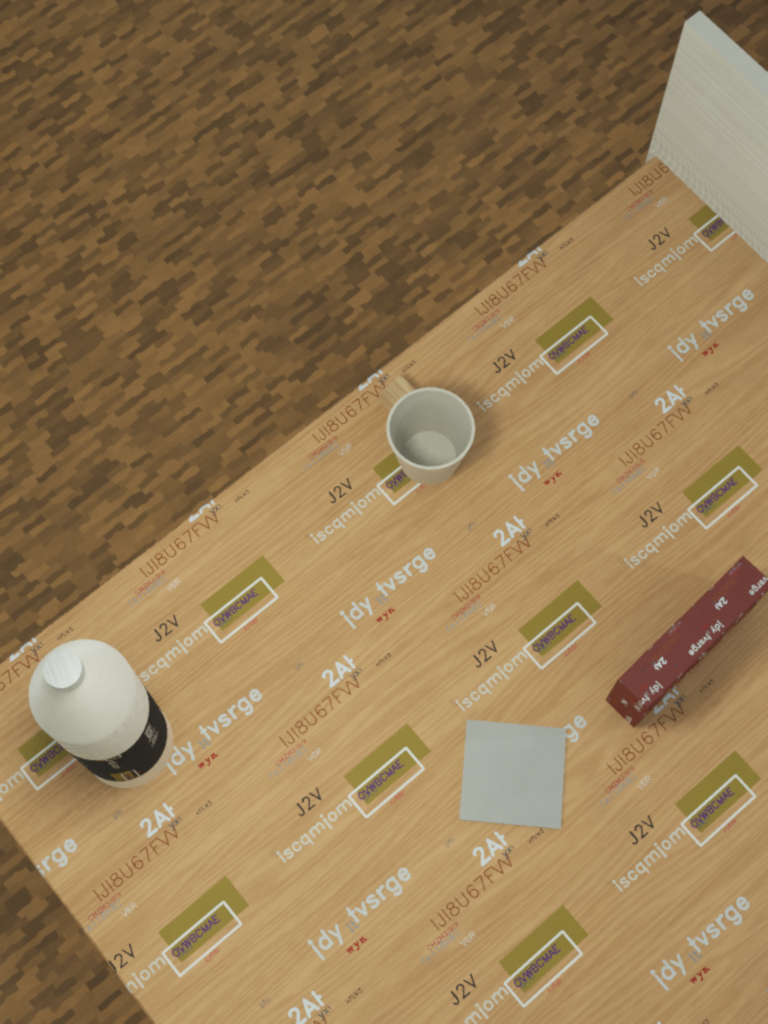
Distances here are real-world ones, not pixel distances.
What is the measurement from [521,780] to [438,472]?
0.310 metres

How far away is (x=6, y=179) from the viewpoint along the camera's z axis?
2.767 meters

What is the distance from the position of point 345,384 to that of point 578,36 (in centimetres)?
82.4

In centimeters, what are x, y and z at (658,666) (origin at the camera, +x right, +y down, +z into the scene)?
(25.4, 14.3, 142.0)

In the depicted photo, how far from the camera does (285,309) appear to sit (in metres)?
2.678

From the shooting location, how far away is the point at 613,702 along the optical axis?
148.6 cm

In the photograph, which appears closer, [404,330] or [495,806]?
[495,806]

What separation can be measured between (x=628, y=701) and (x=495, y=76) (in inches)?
66.92

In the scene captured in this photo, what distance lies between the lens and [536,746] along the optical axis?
1.486m

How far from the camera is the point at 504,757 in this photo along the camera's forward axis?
1.483m

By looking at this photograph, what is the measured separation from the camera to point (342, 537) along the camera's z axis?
1.561 meters

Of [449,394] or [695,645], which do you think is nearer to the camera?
[695,645]

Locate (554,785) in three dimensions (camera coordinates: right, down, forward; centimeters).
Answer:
(16.4, 26.2, 147.4)

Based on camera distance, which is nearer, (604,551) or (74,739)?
(74,739)

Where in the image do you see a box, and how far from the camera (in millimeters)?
[688,641], 1427 millimeters

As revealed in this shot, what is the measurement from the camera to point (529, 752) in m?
1.484

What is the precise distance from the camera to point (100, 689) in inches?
48.66

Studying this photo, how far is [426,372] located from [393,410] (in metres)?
0.116

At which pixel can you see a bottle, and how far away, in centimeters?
[101, 713], 124.5 centimeters
